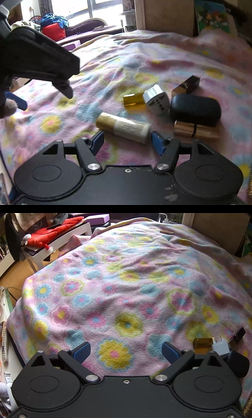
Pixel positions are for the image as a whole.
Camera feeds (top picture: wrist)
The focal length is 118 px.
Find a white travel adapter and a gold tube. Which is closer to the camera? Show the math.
White travel adapter: pixel (156, 99), depth ≈ 17.2 cm
Gold tube: pixel (198, 131), depth ≈ 13.6 cm
Compare the depths: 13.6 < 17.2
Closer: gold tube
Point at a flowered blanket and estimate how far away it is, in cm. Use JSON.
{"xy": [110, 75], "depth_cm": 28.5}
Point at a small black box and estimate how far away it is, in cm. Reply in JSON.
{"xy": [191, 83], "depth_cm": 20.5}
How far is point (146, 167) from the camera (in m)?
0.06
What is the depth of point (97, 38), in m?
0.74
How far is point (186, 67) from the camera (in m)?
0.28
